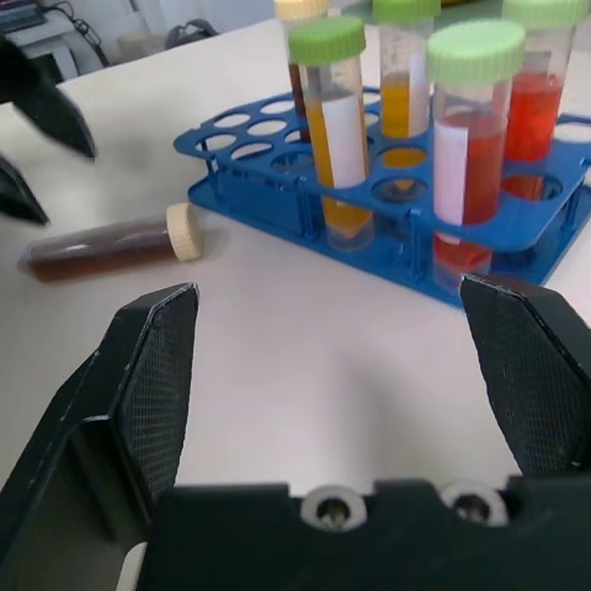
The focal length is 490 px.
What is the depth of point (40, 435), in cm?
6.0
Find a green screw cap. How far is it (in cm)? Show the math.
Location: (325, 42)
Endpoints: (290, 48), (364, 34)
Apparent size = √((364 − 290)² + (48 − 34)²) = 75 px
Real size ≈ 3.2 cm
Depth = focal length × real size / apparent size = 490 × 3.2 / 75 = 20.9 cm
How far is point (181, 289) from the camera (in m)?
0.095
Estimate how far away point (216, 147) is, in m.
0.351
